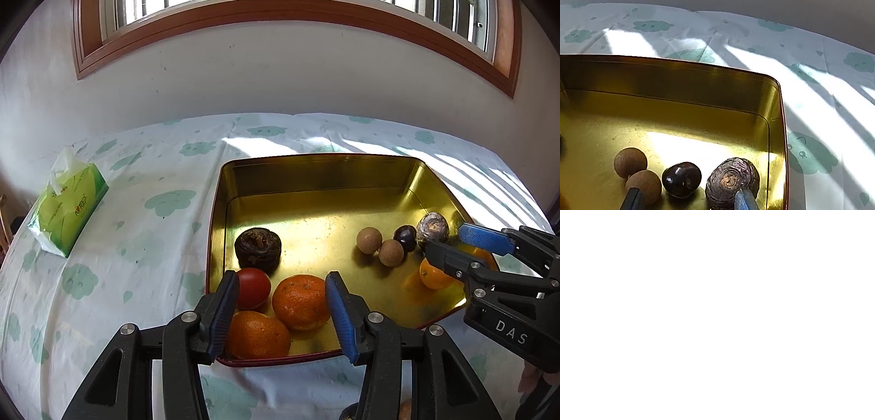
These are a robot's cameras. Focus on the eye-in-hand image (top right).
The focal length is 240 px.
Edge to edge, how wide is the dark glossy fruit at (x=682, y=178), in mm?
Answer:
27 millimetres
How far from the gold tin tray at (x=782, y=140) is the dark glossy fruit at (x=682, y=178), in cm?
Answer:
7.1 centimetres
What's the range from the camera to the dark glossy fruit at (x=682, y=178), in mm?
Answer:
160 millimetres
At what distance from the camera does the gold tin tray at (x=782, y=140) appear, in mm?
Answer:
149 millimetres
